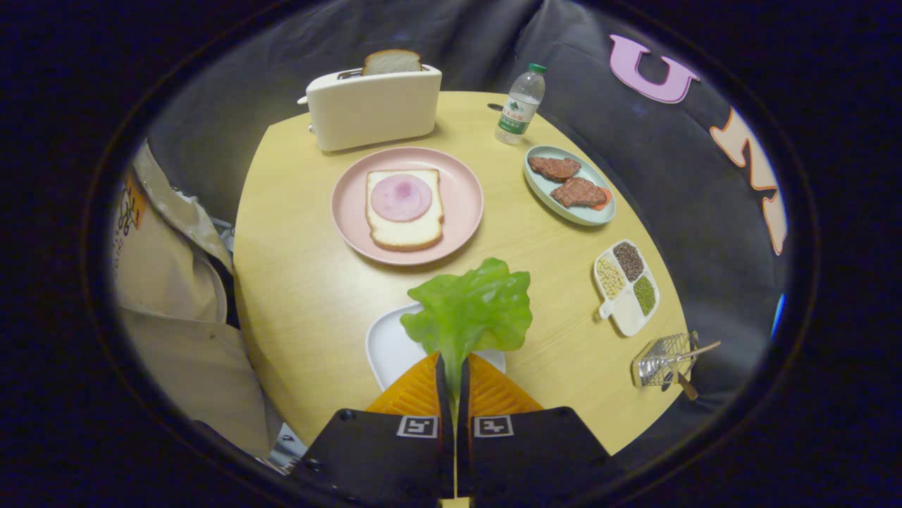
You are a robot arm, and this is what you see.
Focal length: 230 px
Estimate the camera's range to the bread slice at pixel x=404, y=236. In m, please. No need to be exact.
0.26 m or so.
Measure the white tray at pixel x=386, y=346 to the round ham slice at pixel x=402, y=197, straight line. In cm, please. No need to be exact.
roughly 20 cm
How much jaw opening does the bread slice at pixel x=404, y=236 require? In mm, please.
My estimate is 98 mm.
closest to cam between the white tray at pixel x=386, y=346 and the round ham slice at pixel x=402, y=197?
That's the white tray.
